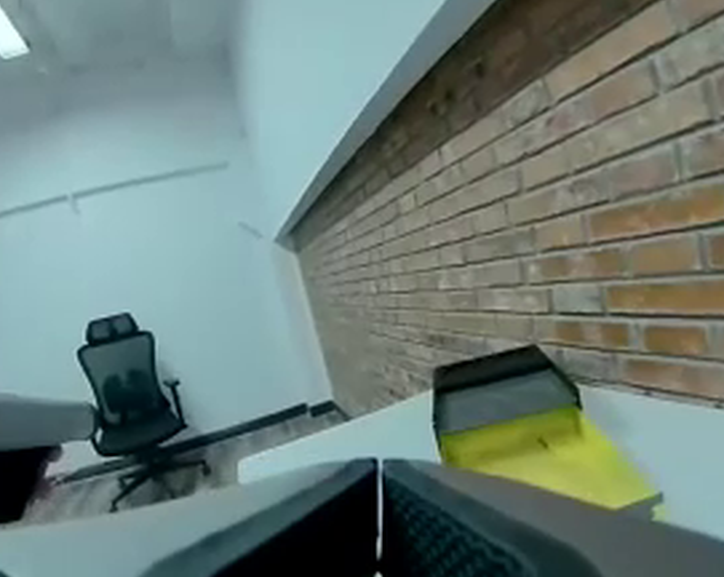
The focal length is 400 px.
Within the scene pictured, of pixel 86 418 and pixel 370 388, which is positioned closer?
pixel 86 418

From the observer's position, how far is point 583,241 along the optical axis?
23.20 inches

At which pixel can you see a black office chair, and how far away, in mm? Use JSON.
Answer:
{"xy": [126, 369], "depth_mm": 2363}

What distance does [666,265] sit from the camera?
46.1cm

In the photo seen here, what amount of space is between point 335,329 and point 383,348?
30.98 inches

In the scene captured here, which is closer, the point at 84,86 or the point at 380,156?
the point at 380,156

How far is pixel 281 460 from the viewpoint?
705 mm

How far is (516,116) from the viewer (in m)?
0.652

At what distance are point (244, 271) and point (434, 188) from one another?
2.193m

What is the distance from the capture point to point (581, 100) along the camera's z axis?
51.6cm

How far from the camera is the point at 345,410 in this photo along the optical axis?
2.690 metres

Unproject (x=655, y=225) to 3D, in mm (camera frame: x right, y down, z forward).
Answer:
(395, -79, 461)

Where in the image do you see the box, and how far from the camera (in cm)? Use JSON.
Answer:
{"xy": [508, 391], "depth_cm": 59.1}

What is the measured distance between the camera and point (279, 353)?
2.976m

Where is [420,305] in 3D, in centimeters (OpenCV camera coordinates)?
(17.8, 5.4, 122.1)

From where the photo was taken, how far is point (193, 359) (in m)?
2.783

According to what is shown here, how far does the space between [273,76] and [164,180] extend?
1.473 m

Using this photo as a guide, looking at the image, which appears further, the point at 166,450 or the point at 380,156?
the point at 166,450

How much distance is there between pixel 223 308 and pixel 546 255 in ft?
8.395
